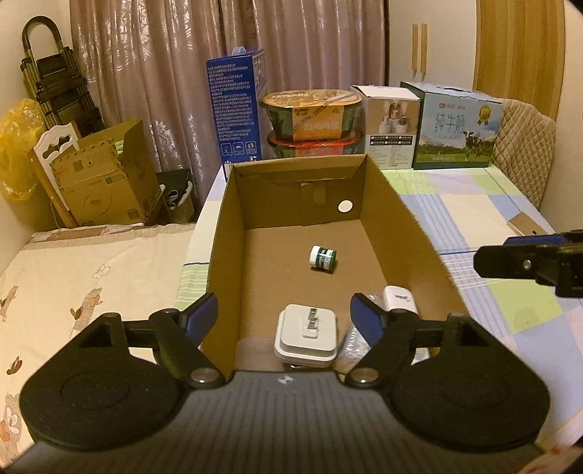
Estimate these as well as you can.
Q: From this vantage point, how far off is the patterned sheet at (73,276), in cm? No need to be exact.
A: 77 centimeters
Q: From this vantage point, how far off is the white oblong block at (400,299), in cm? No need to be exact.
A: 27 centimeters
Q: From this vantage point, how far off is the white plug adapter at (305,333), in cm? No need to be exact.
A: 25 centimeters
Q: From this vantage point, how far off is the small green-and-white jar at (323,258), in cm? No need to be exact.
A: 38 centimeters
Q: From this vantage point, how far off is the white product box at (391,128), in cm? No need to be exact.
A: 54 centimeters
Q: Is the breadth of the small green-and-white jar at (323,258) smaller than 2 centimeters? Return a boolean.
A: false
